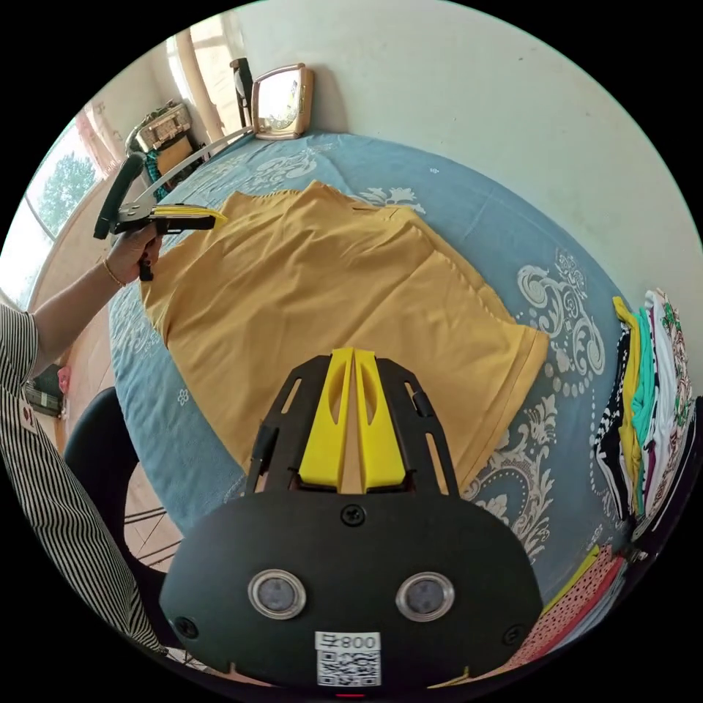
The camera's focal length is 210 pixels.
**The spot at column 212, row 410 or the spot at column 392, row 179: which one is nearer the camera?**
The spot at column 212, row 410.

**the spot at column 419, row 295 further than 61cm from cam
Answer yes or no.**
No.

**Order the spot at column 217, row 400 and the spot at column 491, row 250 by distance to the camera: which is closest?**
Should be the spot at column 217, row 400.

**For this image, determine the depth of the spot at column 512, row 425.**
Depth: 21.9cm.

